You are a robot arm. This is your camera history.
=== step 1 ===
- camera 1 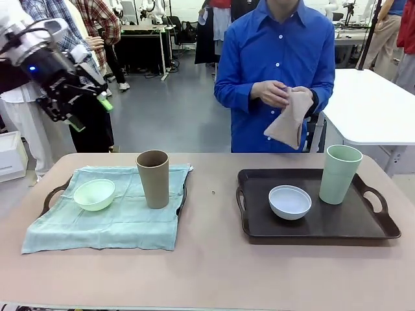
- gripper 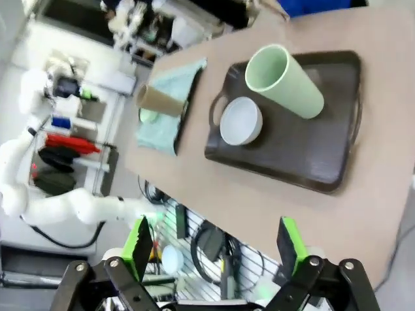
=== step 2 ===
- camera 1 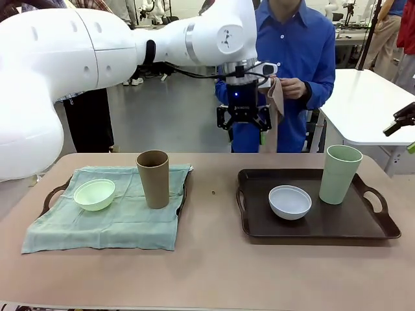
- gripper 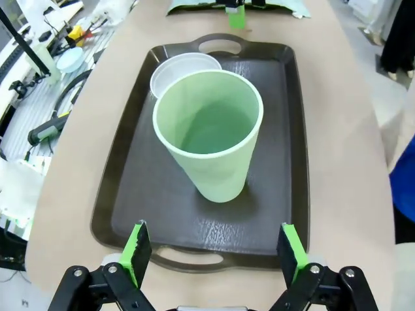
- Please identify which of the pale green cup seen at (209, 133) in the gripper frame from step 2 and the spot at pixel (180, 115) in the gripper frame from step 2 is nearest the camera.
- the spot at pixel (180, 115) in the gripper frame from step 2
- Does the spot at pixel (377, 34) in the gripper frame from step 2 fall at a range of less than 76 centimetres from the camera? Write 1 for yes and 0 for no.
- 0
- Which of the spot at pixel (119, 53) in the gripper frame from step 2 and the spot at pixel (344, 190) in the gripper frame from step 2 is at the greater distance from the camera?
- the spot at pixel (119, 53) in the gripper frame from step 2
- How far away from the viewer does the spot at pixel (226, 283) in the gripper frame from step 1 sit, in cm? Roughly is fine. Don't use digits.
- sixty-four centimetres
